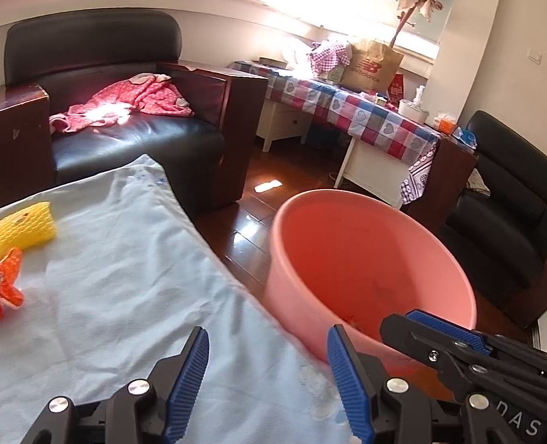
what is distance between the spot at (136, 47) and the spot at (266, 210)
(in m) Digits only. 0.943
I'd like to know the distance between the spot at (87, 132) and the spot at (113, 153). (in m) Digits only. 0.180
Measured from the camera, is the spot at (396, 371) farther than the spot at (136, 47)? No
From the camera, how far is the spot at (113, 153) in m? Digits only. 0.669
Tell me the distance between the spot at (396, 371) and the spot at (409, 118). (in m) Digits only. 1.436
Camera-wise, the spot at (170, 110) or the spot at (266, 210), which is closer? spot at (170, 110)
what is distance of the spot at (87, 132) to the camera
(in m) Digits only. 0.716
